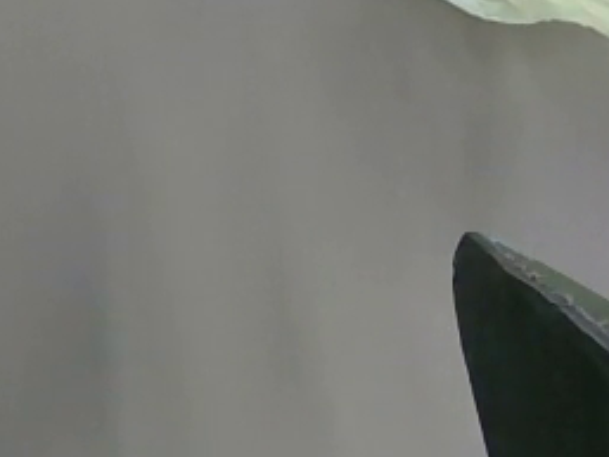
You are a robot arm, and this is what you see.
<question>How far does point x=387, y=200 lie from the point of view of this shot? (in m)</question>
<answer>0.327 m</answer>
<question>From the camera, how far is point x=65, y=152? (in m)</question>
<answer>0.251 m</answer>
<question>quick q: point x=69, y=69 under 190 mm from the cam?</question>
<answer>No</answer>
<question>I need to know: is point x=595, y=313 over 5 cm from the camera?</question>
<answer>Yes</answer>
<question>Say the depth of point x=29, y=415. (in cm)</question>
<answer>22.8 cm</answer>
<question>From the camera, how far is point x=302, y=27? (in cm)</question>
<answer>32.2 cm</answer>
